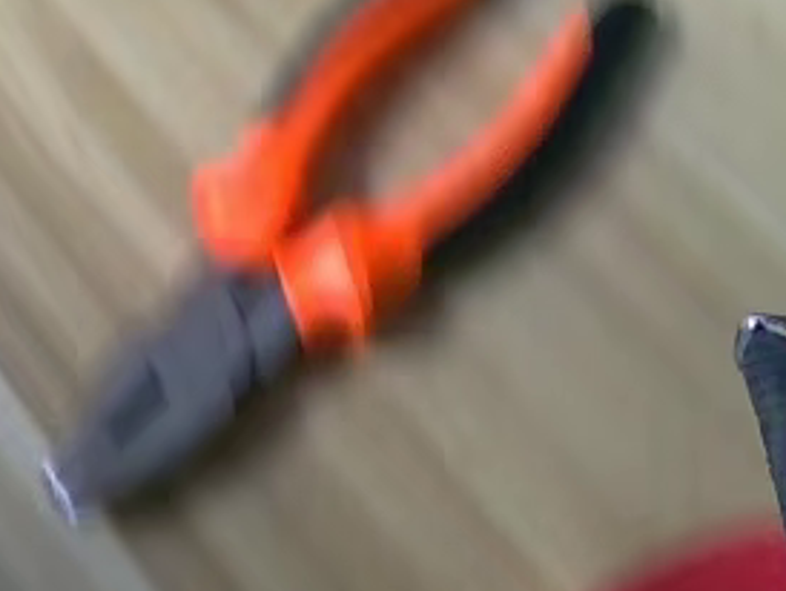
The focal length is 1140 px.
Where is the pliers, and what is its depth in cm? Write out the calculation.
Location: (296, 282)
Edges: (229, 156), (397, 308)
Size in pixels = √((397 − 229)² + (308 − 156)²) = 227 px
True size ≈ 4.3 cm
Distance from the camera = focal length × true size / size in pixels = 1140 × 4.3 / 227 = 21.6 cm
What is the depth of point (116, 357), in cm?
20.4
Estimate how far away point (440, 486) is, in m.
0.192
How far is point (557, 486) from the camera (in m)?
0.191
